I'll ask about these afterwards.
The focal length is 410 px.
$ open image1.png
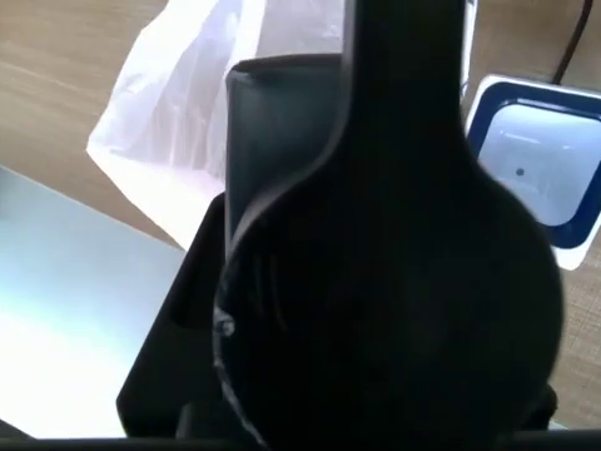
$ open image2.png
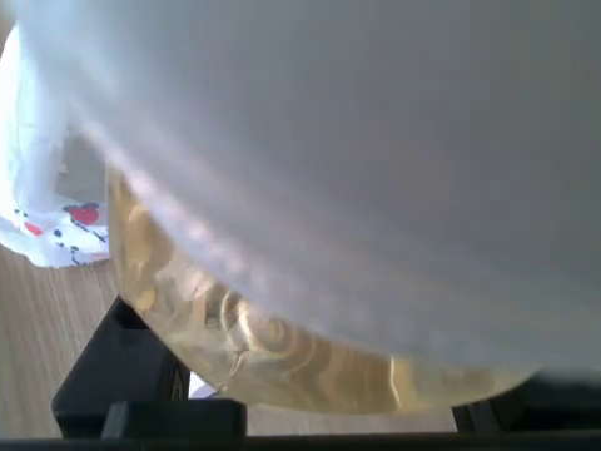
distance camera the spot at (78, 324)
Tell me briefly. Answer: I'd say 0.314 metres.
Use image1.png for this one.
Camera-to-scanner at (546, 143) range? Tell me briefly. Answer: 0.258 metres, roughly.
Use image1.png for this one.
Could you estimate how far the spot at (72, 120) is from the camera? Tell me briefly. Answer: It's about 0.483 metres away.
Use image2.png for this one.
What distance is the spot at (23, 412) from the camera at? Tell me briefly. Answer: 0.268 metres.
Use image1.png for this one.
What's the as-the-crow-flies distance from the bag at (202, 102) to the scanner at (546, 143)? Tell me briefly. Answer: approx 0.270 metres
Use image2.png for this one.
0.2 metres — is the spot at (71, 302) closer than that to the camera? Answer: No
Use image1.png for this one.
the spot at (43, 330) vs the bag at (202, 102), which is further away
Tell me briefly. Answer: The spot at (43, 330).
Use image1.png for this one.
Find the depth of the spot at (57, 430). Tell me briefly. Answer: Close to 1.531 metres.
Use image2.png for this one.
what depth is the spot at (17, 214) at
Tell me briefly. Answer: It's roughly 0.267 metres from the lens.
